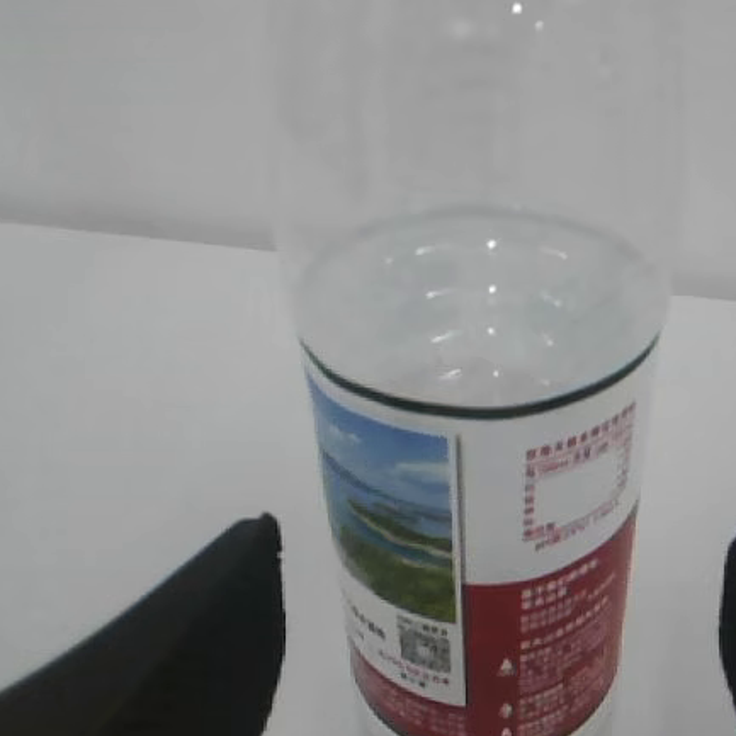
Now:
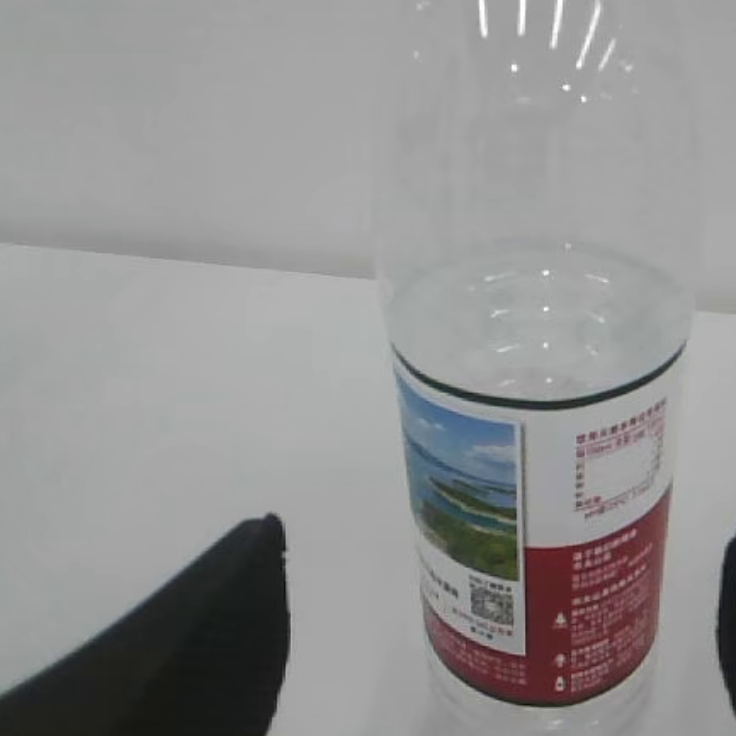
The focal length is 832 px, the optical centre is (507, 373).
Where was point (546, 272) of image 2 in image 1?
[491, 244]
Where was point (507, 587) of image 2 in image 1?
[442, 629]
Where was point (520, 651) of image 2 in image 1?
[460, 701]
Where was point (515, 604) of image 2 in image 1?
[452, 649]
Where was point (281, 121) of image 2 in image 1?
[207, 89]
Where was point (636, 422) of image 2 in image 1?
[599, 432]
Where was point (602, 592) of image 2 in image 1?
[556, 633]
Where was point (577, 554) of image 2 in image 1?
[526, 592]
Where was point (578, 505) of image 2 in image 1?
[528, 534]
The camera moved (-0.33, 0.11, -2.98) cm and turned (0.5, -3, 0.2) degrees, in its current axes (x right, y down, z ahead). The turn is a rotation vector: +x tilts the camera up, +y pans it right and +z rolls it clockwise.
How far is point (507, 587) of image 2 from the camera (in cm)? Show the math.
Same point in image 1: (442, 629)
Lens distortion: small
Corrected for the turn = (442, 629) rotated by (-0.5, 3, -0.2) degrees = (486, 636)
Shift in y = 636 − 587 = 49 px
Pixels from centre = 636 − 373 = 263 px
Depth = (focal length × move down − pixels from centre × move ahead) ÷ shift = (832 × 0.11 − 263 × (-2.98)) ÷ 49 = (91.52 − (-783.74)) ÷ 49 = 875.26 ÷ 49 = 17.9 cm
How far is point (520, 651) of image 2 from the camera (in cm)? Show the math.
Same point in image 1: (460, 701)
Lens distortion: small
Corrected for the turn = (460, 701) rotated by (-0.5, 3, -0.2) degrees = (505, 709)
Shift in y = 709 − 651 = 58 px
Pixels from centre = 709 − 373 = 336 px
Depth = (focal length × move down − pixels from centre × move ahead) ÷ shift = (832 × 0.11 − 336 × (-2.98)) ÷ 58 = (91.52 − (-1001.28)) ÷ 58 = 1092.8 ÷ 58 = 18.8 cm
